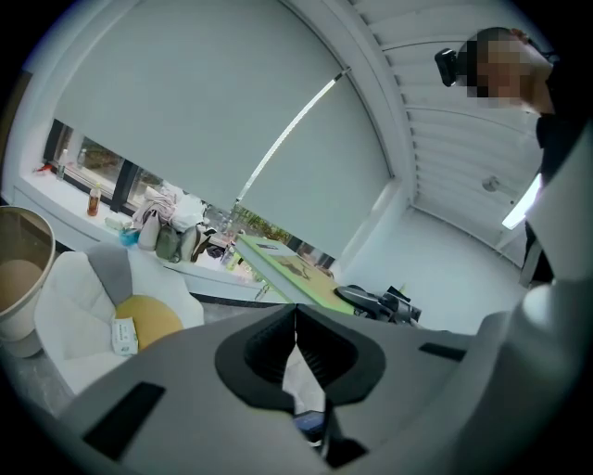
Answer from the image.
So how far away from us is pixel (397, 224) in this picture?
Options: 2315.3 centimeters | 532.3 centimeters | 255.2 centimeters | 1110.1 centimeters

255.2 centimeters

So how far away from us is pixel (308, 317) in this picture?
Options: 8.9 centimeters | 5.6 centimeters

8.9 centimeters

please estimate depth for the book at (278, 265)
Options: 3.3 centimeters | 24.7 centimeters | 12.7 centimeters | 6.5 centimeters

24.7 centimeters

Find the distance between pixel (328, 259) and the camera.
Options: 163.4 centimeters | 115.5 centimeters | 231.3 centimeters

231.3 centimeters

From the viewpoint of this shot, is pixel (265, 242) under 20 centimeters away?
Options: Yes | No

No

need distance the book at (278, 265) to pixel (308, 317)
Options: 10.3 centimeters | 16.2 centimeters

16.2 centimeters

